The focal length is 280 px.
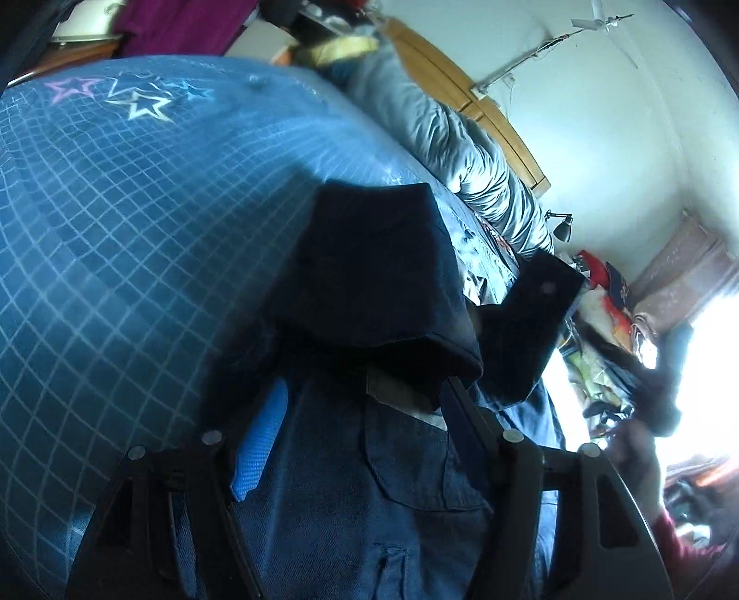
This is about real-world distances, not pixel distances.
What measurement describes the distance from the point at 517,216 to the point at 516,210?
3.4 centimetres

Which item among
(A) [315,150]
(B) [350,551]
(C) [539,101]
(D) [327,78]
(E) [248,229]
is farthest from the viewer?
(C) [539,101]

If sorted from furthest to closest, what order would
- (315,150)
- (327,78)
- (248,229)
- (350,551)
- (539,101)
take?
(539,101), (327,78), (315,150), (248,229), (350,551)

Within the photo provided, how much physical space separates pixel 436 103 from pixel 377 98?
0.300m

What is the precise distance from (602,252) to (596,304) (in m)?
0.702

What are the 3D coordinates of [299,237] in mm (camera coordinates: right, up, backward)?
(-53, 57, -225)

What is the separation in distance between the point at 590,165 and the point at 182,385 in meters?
2.402

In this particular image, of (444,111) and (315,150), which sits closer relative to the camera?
(315,150)

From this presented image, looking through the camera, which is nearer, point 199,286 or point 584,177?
point 199,286

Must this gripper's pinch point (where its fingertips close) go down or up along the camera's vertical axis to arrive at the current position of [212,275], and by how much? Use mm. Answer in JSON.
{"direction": "up", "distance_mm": 53}

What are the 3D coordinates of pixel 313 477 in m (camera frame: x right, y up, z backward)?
(-0.025, -0.084, -0.121)

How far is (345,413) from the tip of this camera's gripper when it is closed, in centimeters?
4.1

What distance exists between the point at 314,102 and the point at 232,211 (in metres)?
0.520

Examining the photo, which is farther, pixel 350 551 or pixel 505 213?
pixel 505 213

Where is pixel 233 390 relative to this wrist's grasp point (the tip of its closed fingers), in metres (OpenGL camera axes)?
(-0.066, -0.007, 0.002)

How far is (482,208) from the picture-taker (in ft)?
4.150

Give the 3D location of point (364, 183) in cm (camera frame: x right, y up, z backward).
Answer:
(-0.1, 18.5, -39.9)

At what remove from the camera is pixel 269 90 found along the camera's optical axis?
379mm

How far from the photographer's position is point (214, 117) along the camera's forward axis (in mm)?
225

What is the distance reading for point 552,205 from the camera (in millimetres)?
1698

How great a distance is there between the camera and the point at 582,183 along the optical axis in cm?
150.9

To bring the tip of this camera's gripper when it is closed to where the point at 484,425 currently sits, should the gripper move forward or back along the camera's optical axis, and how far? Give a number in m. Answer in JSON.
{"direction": "back", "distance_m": 0.053}

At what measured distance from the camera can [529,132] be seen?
1.395 metres

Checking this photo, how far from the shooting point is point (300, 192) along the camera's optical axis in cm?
26.1

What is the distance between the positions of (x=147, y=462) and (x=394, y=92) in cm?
127.8

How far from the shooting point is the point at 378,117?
0.960 m

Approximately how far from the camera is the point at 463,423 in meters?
0.085
